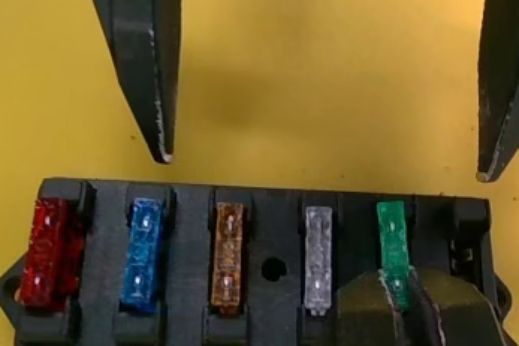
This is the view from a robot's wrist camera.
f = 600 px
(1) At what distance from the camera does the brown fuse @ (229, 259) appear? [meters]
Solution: About 0.106 m from the camera.
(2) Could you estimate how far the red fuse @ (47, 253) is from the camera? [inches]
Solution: Estimated at 3.9 in.
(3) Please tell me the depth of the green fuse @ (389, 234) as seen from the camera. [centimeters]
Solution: About 11.2 cm.
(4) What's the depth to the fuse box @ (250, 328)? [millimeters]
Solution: Roughly 108 mm.
